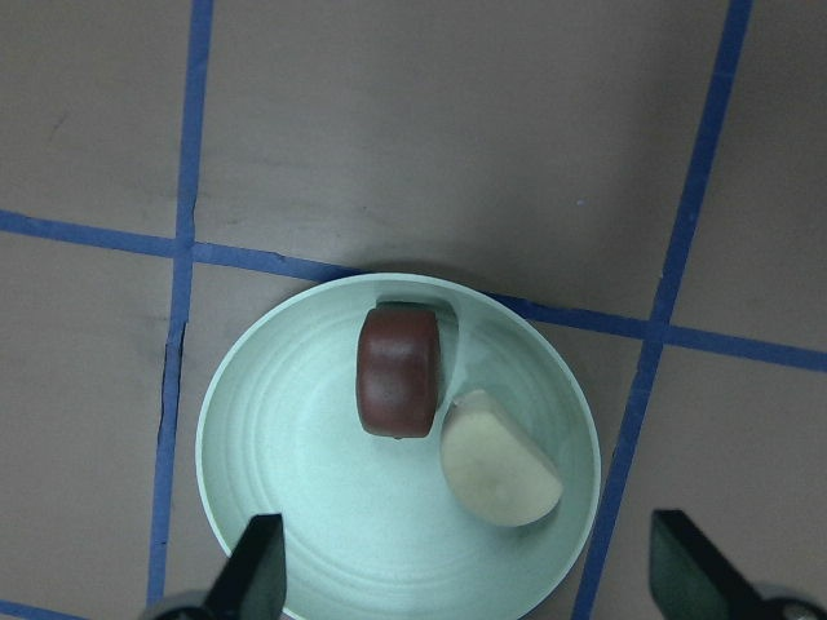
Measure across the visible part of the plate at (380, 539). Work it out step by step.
Actual size ≈ 19.7 cm
Edge pixels: (197, 446), (597, 446)
Size in pixels = 597 - 197 = 400 px
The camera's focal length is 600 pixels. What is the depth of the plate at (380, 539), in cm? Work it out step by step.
Distance from the camera = focal length · actual size / size in pixels = 600 · 19.7 / 400 = 29.6 cm
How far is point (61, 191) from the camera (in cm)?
30.5
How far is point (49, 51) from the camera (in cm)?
29.1
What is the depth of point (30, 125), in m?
0.299
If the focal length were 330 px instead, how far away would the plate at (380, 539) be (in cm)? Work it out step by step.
Distance from the camera = focal length · actual size / size in pixels = 330 · 19.7 / 400 = 16.3 cm
